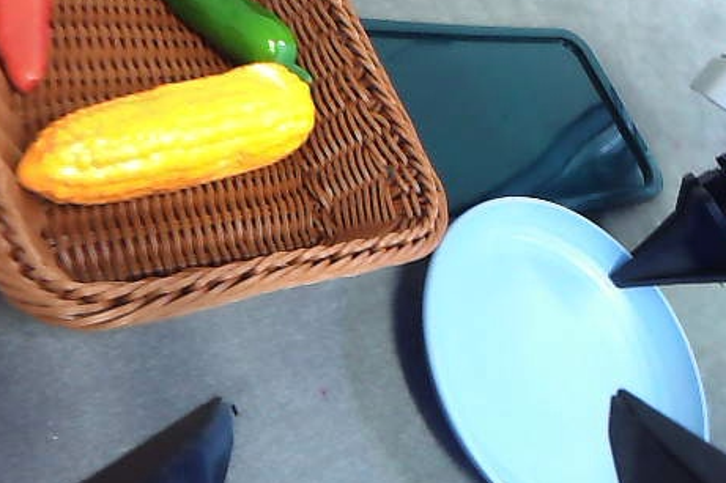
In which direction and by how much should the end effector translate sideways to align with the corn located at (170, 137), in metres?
That's 0.104 metres to the left.
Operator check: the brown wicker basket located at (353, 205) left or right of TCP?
Should be left.
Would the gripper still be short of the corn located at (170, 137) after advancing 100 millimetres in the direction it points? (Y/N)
Y
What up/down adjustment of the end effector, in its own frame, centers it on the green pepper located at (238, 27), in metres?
The gripper's vertical error to the green pepper located at (238, 27), expressed in its own frame, is 0.045 metres up.
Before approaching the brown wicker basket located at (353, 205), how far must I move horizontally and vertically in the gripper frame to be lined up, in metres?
Move 0.037 metres to the left and 0.040 metres down.
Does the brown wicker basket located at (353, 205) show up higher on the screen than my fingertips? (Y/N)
Y.
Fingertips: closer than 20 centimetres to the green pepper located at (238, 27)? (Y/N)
N
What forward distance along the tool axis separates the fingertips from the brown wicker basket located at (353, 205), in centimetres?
Roughly 24.4 centimetres.
